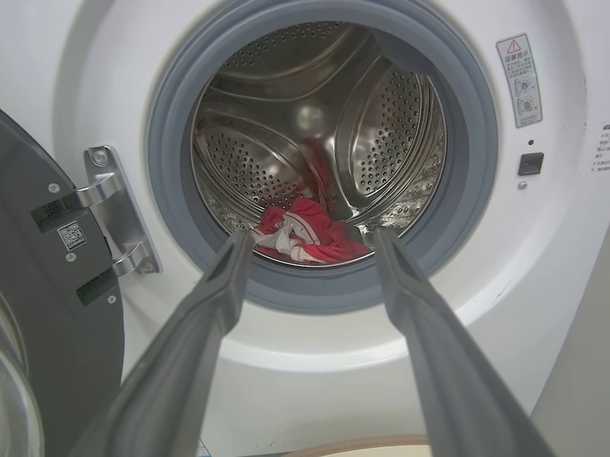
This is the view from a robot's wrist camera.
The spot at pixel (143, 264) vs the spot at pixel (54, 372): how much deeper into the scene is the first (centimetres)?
9.3

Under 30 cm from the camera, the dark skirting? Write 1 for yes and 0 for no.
Dark skirting not visible

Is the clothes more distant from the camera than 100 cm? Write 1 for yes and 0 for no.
0

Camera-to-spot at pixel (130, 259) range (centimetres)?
32.3

